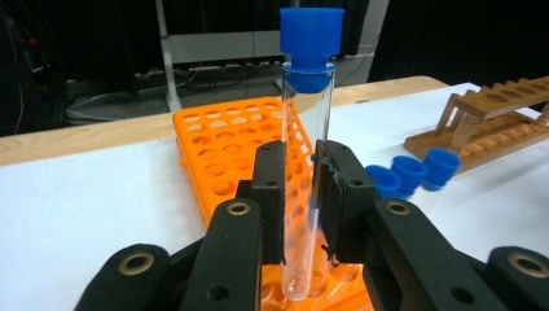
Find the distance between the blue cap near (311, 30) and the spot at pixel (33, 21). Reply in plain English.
About 2055 mm.
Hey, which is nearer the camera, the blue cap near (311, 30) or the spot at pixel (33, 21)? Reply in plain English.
That would be the blue cap near (311, 30).
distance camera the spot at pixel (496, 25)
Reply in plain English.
Maybe 1015 mm.
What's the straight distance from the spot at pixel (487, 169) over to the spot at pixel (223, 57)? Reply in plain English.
Around 1594 mm, point to point.
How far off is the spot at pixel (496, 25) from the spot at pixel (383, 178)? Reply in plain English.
They're about 1267 mm apart.
